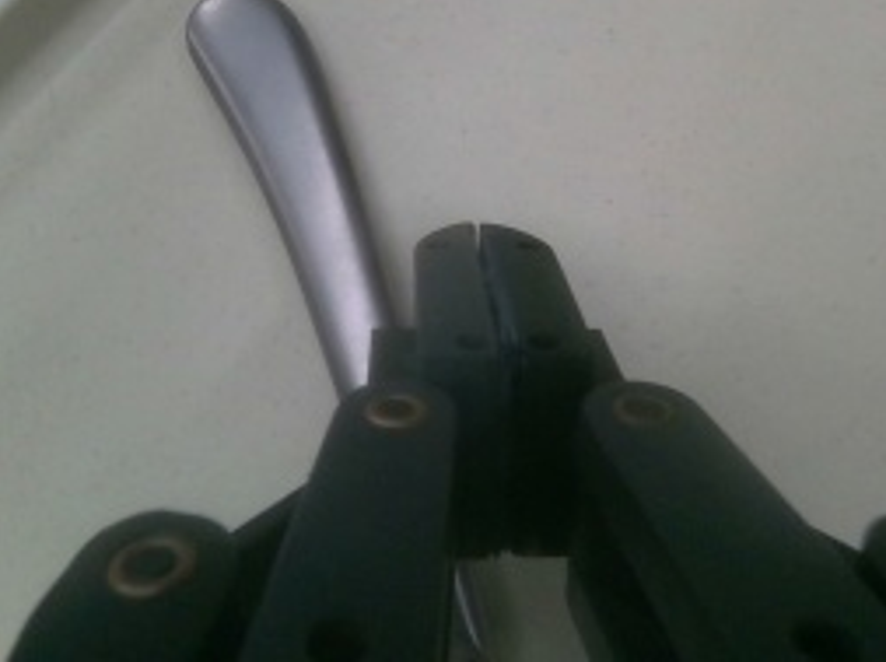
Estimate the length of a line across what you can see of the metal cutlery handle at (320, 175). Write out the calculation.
Actual size ≈ 1.4 cm
Endpoints: (269, 198), (349, 163)
Size in pixels = √((349 - 269)² + (198 - 163)²) = 87 px
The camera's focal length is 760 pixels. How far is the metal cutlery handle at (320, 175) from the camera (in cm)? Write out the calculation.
Depth = focal length · actual size / size in pixels = 760 · 1.4 / 87 = 12.2 cm
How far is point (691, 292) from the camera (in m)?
0.116
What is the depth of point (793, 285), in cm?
11.5
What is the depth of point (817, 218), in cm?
11.8
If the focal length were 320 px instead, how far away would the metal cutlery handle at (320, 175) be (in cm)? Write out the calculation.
Depth = focal length · actual size / size in pixels = 320 · 1.4 / 87 = 5.1 cm
